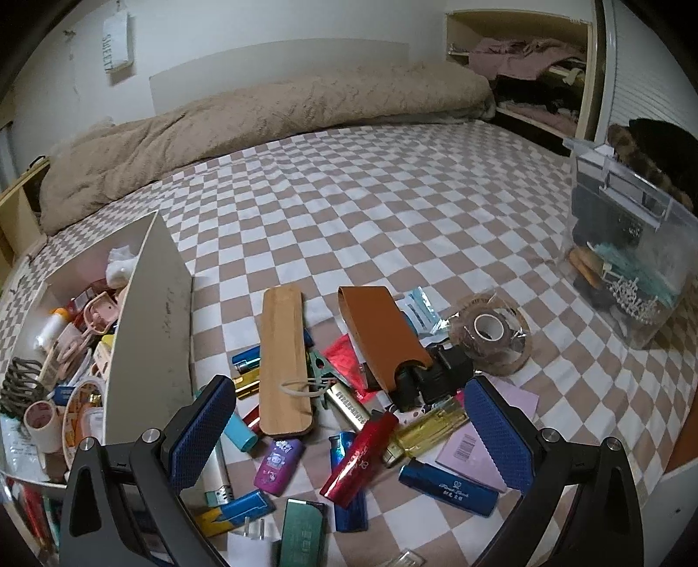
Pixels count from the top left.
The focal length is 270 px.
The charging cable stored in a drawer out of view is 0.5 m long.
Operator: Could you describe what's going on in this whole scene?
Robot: A gripper with blue-padded fingers is held over a jumble of small items, many of them lighter-shaped, spread on a checkered bed sheet. A white box full of odds and ends sits on the left and a clear plastic bin stands on the right. A bunched-up beige blanket lies along the far side of the bed, with an open shelf of folded cloth beyond it.
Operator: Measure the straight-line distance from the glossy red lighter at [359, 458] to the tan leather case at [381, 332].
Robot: 10.1 cm
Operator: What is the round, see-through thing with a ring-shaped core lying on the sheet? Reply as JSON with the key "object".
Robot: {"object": "roll of clear tape"}
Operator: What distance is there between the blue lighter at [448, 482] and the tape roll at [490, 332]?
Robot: 13.8 cm
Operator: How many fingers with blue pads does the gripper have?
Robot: The gripper has two fingers with blue pads.
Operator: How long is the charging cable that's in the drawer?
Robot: 0.5 m long
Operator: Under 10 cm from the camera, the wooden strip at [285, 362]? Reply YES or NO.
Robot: NO
